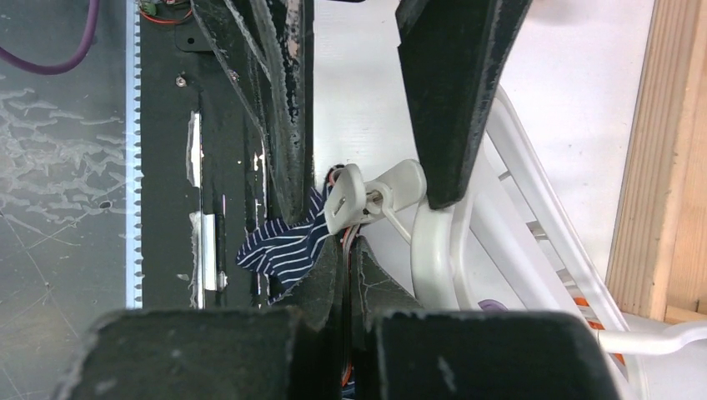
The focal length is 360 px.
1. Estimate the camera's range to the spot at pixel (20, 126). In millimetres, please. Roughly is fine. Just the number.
324
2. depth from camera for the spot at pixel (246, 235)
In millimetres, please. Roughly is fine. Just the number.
336
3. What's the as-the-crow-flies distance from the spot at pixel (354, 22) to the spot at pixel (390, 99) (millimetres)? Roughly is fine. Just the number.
89
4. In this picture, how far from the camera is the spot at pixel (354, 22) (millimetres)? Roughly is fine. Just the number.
368
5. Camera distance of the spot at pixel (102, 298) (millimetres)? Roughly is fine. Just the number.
317
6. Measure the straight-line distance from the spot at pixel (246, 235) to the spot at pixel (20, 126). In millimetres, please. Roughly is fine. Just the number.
226
